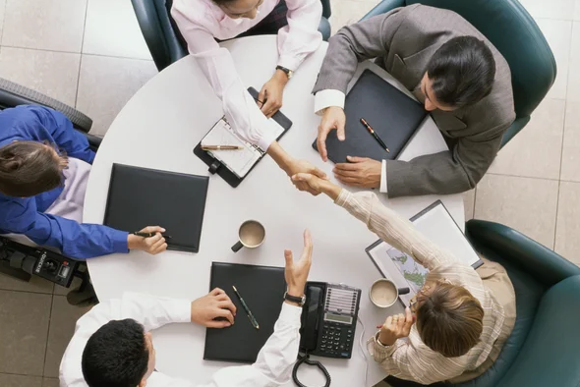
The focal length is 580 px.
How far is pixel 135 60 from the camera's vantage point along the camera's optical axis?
2.99m

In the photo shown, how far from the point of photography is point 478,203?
294 cm

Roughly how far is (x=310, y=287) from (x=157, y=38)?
1135 mm

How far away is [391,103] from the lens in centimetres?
211

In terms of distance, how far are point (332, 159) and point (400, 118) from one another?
289mm

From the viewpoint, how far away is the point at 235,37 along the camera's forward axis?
2.24 meters

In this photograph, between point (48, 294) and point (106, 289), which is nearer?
point (106, 289)

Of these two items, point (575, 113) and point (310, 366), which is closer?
point (310, 366)

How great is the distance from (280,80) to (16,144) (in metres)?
0.93

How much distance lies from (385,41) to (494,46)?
1.27 ft

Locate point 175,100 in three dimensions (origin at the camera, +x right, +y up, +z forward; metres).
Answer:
(-0.41, 0.33, 2.09)

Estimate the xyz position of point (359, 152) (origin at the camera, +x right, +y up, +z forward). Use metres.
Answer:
(0.25, 0.14, 2.07)

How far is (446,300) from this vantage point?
173 centimetres

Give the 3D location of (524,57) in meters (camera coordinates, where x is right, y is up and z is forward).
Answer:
(0.83, 0.48, 2.08)

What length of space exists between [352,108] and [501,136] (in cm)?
54

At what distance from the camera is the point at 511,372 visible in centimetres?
202

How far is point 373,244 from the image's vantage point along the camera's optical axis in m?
2.02

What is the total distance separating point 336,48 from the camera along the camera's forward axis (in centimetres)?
210

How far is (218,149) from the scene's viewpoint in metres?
2.04

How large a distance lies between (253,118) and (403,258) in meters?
0.71

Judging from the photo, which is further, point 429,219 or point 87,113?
point 87,113
